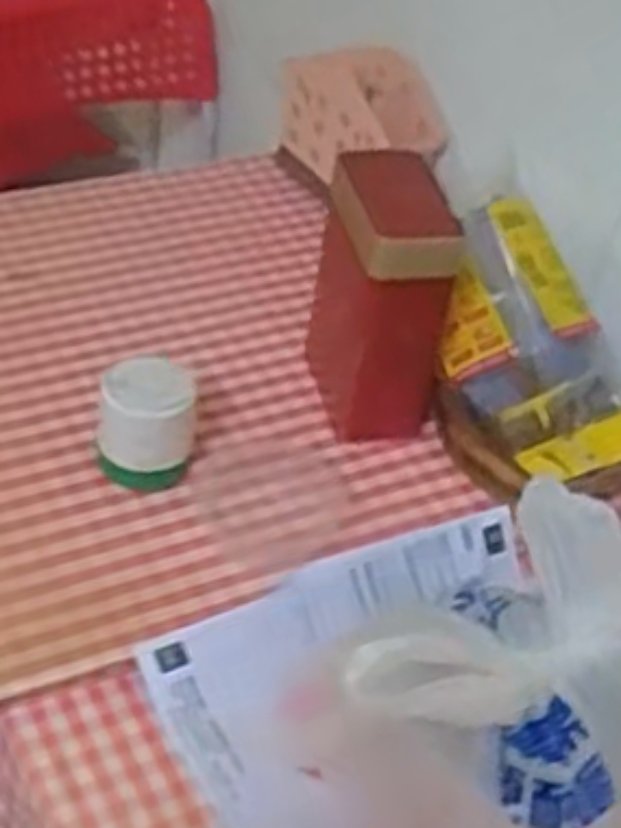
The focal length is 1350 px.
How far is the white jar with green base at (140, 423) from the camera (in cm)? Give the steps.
Opposite edges: (146, 355), (146, 492)
Physical size: about 10.9 cm
Apparent size = 492 - 355 = 137 px
Depth = focal length * physical size / apparent size = 1350 * 10.9 / 137 = 107.4 cm
